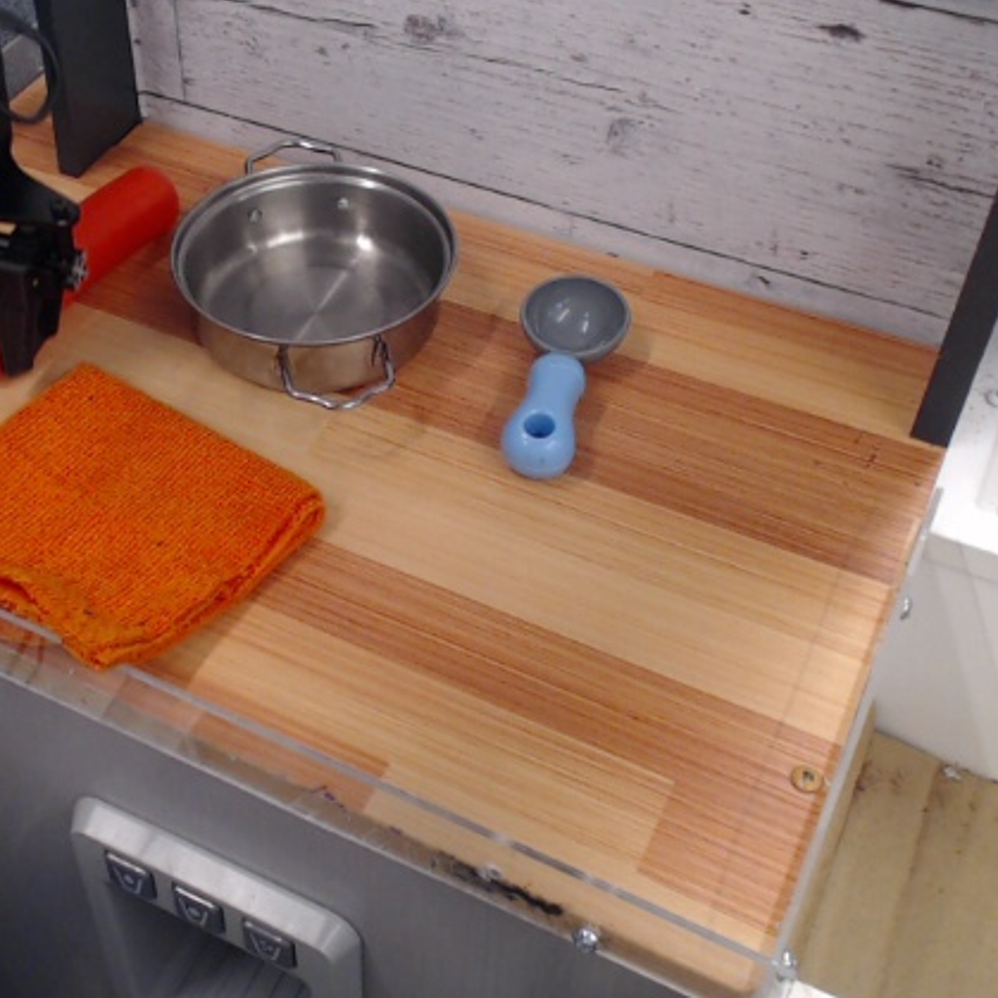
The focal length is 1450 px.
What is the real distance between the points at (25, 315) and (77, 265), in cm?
2.3
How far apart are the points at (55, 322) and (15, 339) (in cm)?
2.5
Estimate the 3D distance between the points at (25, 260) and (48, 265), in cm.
0.8
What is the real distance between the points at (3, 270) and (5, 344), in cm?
3.3
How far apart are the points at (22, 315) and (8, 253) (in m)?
0.02
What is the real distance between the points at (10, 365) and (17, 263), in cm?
4.5
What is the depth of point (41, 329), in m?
0.50
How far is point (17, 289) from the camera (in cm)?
46.0
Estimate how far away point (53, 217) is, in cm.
45.0
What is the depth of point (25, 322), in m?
0.47
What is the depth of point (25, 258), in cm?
45.8
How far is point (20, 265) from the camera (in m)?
0.46
